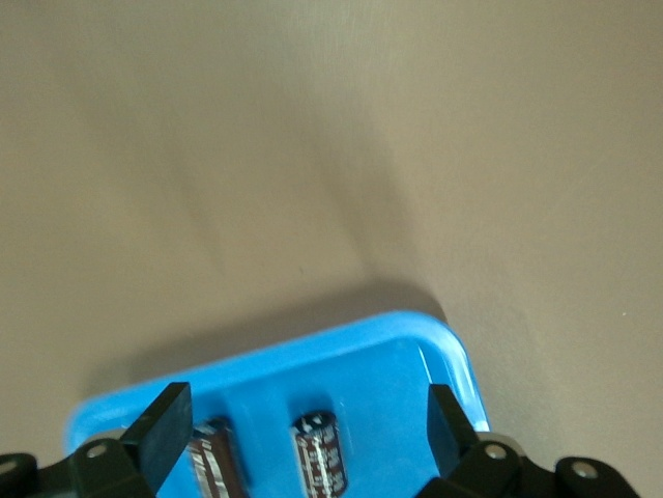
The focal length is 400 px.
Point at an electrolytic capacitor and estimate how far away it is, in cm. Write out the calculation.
Location: (316, 430)
Endpoints: (299, 459), (340, 451)
Size in the image = √((340 − 299)² + (459 − 451)²) = 42 px
Real size ≈ 2.5 cm
Depth = focal length × real size ÷ size in the image = 400 × 2.5 ÷ 42 = 23.8 cm
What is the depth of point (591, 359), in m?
0.243
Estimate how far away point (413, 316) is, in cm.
21.9
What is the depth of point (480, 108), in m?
0.230
